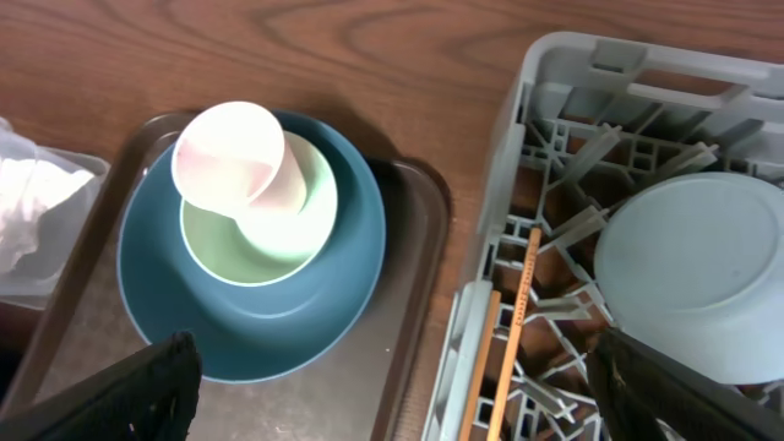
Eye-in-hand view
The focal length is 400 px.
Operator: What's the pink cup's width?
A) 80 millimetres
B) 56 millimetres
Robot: A)
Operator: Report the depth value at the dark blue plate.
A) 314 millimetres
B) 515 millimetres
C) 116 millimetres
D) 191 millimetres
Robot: A)
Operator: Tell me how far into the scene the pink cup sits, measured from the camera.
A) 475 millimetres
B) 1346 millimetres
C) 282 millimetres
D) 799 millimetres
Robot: C)
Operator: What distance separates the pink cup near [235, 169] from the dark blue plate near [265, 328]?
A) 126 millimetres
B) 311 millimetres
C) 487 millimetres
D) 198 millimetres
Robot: A)
